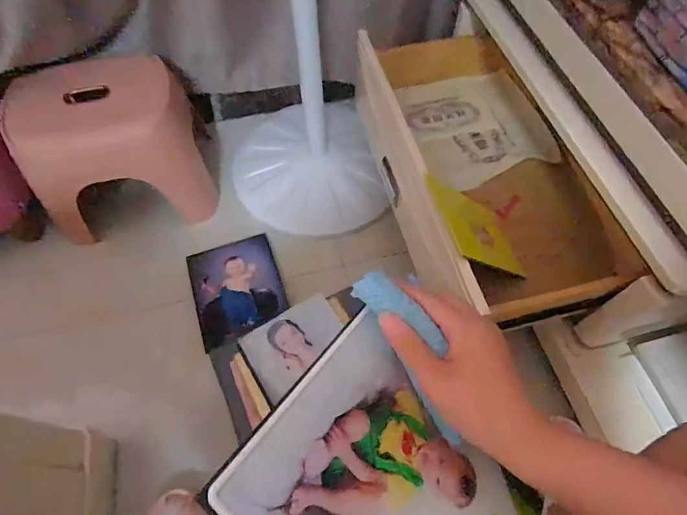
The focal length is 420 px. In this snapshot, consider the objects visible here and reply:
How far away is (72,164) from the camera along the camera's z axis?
0.740 m

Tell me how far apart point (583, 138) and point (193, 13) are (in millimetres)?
697

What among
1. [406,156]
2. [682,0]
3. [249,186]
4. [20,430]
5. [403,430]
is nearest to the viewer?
[403,430]

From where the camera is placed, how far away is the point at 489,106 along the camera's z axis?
2.536ft

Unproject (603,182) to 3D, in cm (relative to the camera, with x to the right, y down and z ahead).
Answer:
(31.4, -9.0, 51.0)

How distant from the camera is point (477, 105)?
78.0 cm

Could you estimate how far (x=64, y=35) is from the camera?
0.674 metres

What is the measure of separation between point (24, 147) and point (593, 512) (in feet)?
2.854

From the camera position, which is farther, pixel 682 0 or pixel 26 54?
pixel 26 54

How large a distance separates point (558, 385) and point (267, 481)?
57.1 cm

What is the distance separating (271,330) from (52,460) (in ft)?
0.964

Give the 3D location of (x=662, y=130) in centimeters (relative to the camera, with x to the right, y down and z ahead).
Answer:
(32.5, -13.0, 43.1)

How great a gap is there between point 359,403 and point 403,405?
1.41 inches

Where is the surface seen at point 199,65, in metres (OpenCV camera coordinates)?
(-0.288, -0.383, 0.843)

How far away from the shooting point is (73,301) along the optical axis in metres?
0.763

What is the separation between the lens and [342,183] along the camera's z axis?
2.814 feet

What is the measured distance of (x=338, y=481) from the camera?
25.0cm

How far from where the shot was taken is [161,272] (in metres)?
0.879

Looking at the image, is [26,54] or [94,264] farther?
[94,264]

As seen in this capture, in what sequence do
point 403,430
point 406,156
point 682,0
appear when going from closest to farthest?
1. point 403,430
2. point 682,0
3. point 406,156

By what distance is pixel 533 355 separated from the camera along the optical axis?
666mm

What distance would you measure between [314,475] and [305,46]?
63.3 cm

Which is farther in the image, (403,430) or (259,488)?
(403,430)
